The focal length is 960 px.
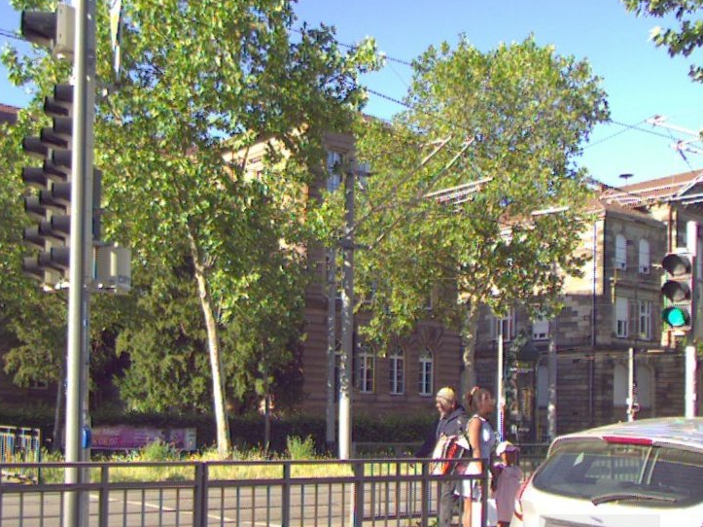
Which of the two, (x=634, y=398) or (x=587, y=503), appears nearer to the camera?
(x=587, y=503)

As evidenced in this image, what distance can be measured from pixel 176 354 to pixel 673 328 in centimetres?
3391

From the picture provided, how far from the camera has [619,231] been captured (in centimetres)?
6908

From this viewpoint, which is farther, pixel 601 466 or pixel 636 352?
pixel 636 352

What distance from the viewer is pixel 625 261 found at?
2721 inches

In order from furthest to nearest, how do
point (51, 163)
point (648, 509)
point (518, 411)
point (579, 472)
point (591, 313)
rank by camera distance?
point (591, 313) > point (518, 411) > point (51, 163) > point (579, 472) > point (648, 509)

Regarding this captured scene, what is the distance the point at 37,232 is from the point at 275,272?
2271 centimetres

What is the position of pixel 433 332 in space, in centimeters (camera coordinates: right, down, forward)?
(452, 378, 5454)

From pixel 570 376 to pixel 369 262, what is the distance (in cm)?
2932

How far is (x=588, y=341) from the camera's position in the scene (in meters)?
66.5

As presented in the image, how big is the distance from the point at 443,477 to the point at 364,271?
33927mm

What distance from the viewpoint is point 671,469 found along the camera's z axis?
4.78 metres

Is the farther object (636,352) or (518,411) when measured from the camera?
(636,352)

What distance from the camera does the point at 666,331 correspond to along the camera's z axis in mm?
10596

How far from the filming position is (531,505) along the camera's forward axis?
5.04 meters

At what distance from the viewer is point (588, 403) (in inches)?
2590

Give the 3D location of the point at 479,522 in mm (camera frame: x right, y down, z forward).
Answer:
(700, 1368, 5220)

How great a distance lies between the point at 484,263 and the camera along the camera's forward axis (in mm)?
42544

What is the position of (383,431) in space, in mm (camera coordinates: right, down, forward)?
(1241, 6433, 38021)

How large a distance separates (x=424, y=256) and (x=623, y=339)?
32202 millimetres

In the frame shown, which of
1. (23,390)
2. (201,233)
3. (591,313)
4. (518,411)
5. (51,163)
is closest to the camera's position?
(51,163)

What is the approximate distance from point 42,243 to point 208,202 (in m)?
11.7

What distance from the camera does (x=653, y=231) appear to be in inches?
2815
